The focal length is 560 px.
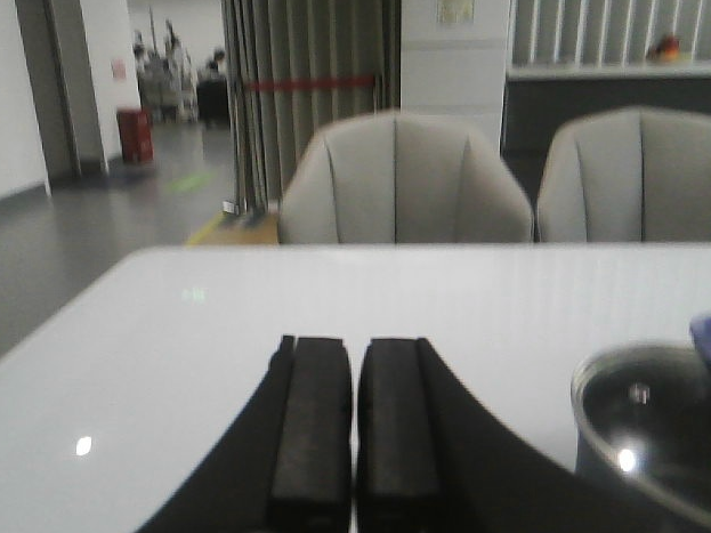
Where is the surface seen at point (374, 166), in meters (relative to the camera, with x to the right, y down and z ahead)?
(0.040, -0.207, 1.145)

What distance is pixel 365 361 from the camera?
0.355 ft

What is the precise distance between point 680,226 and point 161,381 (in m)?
1.02

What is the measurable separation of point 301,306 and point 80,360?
0.792 feet

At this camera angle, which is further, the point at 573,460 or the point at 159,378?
the point at 159,378

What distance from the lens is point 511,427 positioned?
45.1 centimetres

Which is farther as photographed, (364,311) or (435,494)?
(364,311)

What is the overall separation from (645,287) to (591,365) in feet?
1.34

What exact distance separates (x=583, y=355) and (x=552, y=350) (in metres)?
0.03

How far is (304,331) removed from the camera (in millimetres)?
619

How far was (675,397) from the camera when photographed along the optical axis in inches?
14.45

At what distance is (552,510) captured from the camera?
0.07 meters

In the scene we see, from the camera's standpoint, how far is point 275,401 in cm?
9.2

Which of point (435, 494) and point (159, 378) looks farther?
point (159, 378)

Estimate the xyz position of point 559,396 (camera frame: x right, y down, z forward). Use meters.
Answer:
(0.176, 0.111, 0.489)

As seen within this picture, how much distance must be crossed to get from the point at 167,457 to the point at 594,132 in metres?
1.02

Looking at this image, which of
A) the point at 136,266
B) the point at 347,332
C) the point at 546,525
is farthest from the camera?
the point at 136,266

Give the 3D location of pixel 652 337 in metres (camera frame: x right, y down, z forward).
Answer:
(0.308, 0.073, 0.589)

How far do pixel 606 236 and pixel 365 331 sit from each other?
0.72m

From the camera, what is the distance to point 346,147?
112.9cm

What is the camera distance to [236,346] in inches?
23.21

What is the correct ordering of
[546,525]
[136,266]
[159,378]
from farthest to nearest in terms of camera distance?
1. [136,266]
2. [159,378]
3. [546,525]

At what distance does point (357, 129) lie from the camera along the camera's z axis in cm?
114.5
